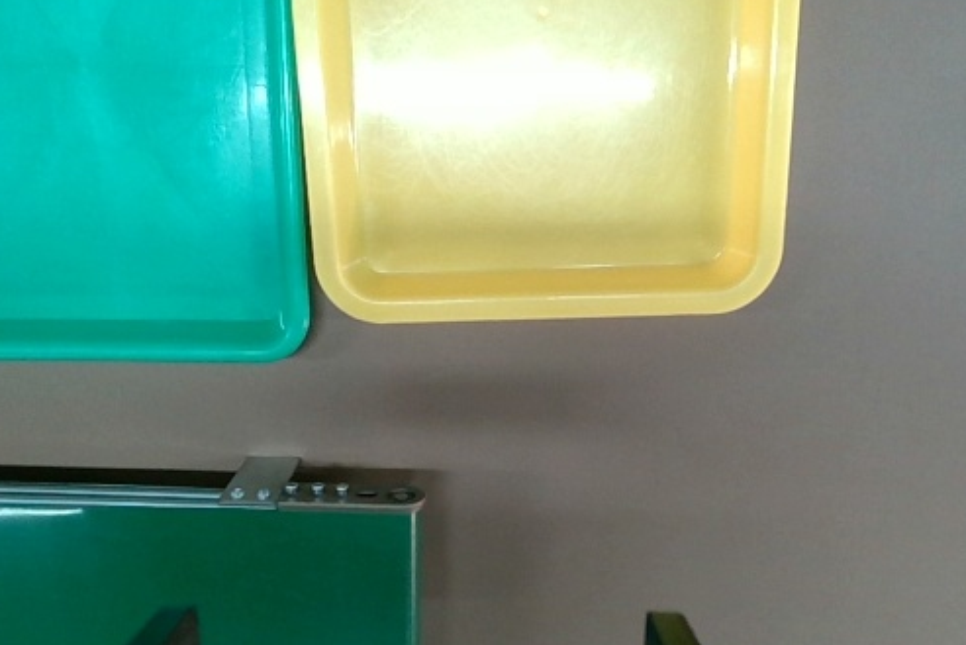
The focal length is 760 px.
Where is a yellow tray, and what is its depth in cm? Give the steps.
Location: (549, 65)
Edge pixels: (302, 100), (790, 100)
Span in the image = 790 - 302 = 488 px
Real span: about 26.3 cm
Depth = focal length * real span / span in the image = 760 * 26.3 / 488 = 41.0 cm
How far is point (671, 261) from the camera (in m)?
0.456
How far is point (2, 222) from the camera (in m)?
0.451
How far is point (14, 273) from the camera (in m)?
0.459
